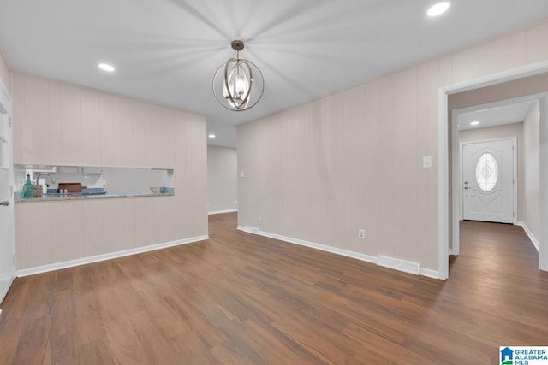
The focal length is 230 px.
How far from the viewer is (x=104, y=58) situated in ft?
8.27

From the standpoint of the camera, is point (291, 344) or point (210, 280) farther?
point (210, 280)

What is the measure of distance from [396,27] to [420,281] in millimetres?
2618

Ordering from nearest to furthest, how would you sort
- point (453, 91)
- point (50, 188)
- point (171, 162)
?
point (453, 91) → point (50, 188) → point (171, 162)

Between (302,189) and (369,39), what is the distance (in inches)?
96.3

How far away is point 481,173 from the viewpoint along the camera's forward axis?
613cm

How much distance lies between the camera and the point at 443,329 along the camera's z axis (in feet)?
5.57

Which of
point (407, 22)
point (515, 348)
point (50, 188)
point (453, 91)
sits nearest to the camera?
point (515, 348)

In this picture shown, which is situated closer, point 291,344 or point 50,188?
point 291,344

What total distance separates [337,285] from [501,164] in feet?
20.8

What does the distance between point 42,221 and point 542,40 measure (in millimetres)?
5777

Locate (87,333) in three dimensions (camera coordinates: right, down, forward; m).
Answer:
(-1.41, 1.15, 1.71)

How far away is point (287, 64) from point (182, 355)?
2935 mm

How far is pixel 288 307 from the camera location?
204cm

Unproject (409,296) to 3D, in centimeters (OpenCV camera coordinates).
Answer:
(132, 111, 220)

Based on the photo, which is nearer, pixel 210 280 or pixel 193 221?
pixel 210 280

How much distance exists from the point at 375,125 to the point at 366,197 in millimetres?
1007

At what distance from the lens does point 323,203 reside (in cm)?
376

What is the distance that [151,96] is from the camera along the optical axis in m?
3.61

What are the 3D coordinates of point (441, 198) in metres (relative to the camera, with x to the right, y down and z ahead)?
(1.90, 0.18, 2.56)

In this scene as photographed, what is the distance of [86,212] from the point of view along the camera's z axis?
10.7 ft

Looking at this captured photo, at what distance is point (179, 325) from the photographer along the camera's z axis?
1800 mm

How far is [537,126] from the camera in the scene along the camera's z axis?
12.6 feet
